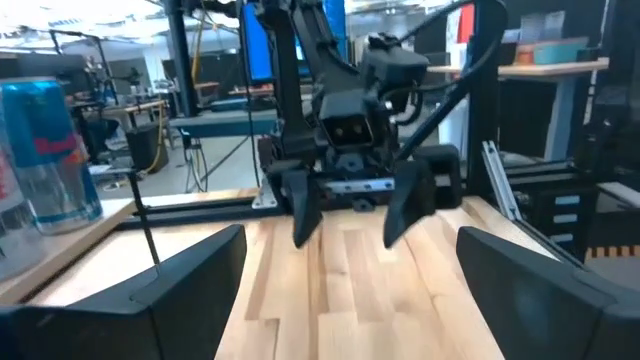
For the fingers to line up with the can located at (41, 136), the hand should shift 247 mm to the left.
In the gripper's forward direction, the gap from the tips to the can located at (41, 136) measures 169 mm.
